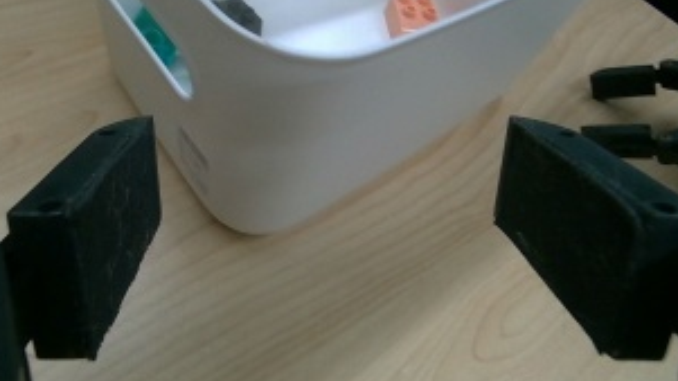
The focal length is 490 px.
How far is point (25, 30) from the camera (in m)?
0.318
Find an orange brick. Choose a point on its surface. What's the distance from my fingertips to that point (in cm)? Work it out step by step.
Where the fingertips would meet: pixel (323, 152), depth ≈ 11.4 cm
Orange brick: pixel (411, 14), depth ≈ 35.4 cm
Ahead = object depth - fingertip depth = 35.4 - 11.4 = 24.0 cm
Right of the fingertips ≈ 8.4 cm
Down from the fingertips ≈ -8.4 cm
Distance = √(ahead² + right² + down²) = √(24.0² + 8.4² + (-8.4)²) = 26.8 cm
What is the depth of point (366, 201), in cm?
28.6
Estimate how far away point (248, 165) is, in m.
0.195
